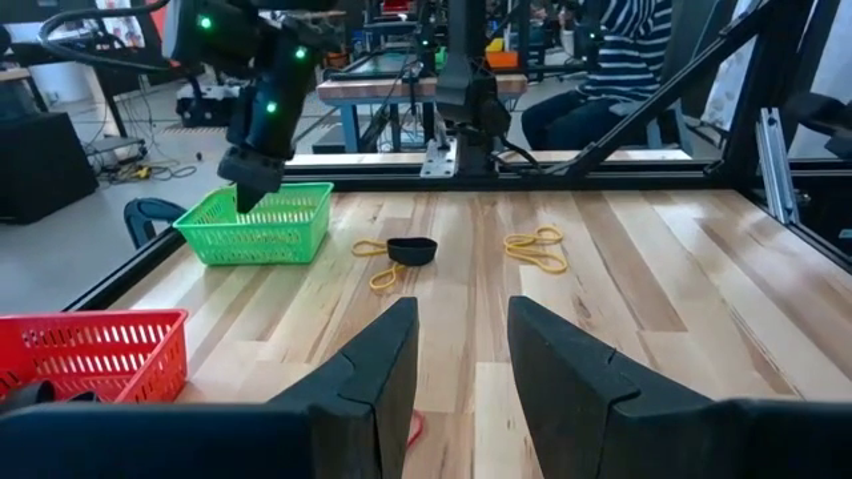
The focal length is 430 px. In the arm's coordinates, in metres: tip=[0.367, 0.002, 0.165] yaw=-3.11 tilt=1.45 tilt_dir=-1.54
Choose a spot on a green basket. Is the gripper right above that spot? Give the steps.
Green basket: pixel (273, 234)
Going straight down, the gripper lands: below the image
Gap right in the image ≈ -0.180 m
Gap up in the image ≈ 0.320 m
Image right, in the arm's axes = (cos(yaw), sin(yaw)) = (cos(-3.11), sin(-3.11)) = (-1.000, -0.032)
Image up, in the arm's axes = (-sin(yaw), cos(yaw)) = (0.032, -1.000)
Move = gap right × image right + gap up × image up = -0.180 × (-1.000, -0.032) + 0.320 × (0.032, -1.000) = (0.190, -0.314) m
Target = tip + move = (0.367, 0.002) + (0.190, -0.314) = (0.557, -0.312) m
Distance to move = √(0.190² + (-0.314)²) = 0.367 m
Lined up (within 0.02 m)? 0.367 ≥ 0.02, so no
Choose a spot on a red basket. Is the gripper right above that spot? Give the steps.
Red basket: pixel (111, 353)
Going straight down, the gripper lands: below the image
Gap right in the image ≈ -0.263 m
Gap up in the image ≈ 0.166 m
Image right, in the arm's axes = (cos(yaw), sin(yaw)) = (cos(-3.11), sin(-3.11)) = (-1.000, -0.032)
Image up, in the arm's axes = (-sin(yaw), cos(yaw)) = (0.032, -1.000)
Move = gap right × image right + gap up × image up = -0.263 × (-1.000, -0.032) + 0.166 × (0.032, -1.000) = (0.268, -0.158) m
Target = tip + move = (0.367, 0.002) + (0.268, -0.158) = (0.635, -0.156) m
Distance to move = √(0.268² + (-0.158)²) = 0.311 m
Lined up (within 0.02 m)? 0.311 ≥ 0.02, so no
